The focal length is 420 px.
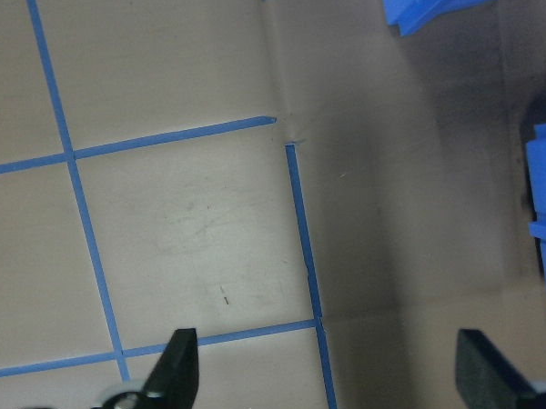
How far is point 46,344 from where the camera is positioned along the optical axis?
0.507 metres

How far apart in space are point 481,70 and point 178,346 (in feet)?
1.431

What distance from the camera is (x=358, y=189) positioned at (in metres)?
0.462

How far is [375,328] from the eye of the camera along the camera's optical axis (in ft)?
1.603

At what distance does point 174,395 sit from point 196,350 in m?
0.027

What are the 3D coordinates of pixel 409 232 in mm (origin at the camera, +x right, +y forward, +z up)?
(152, 468, -31)

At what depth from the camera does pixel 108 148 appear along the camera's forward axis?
465mm

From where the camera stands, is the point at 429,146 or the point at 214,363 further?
the point at 214,363

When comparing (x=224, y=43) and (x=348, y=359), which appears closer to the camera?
(x=224, y=43)

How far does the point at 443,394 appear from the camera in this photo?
49.9cm

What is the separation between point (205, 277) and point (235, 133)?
0.168m

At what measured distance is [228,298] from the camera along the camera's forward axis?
48.9 cm

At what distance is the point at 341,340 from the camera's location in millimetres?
493

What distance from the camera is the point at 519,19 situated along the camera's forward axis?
16.80 inches

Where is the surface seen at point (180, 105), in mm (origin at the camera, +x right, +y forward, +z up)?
(-99, 455, 106)

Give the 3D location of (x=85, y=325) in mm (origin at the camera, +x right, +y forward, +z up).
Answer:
(-220, 501, -143)

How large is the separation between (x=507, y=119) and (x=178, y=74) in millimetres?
354

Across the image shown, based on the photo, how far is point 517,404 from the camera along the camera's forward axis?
0.101m

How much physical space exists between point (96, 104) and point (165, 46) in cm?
9.7

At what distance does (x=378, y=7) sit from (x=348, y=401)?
447mm
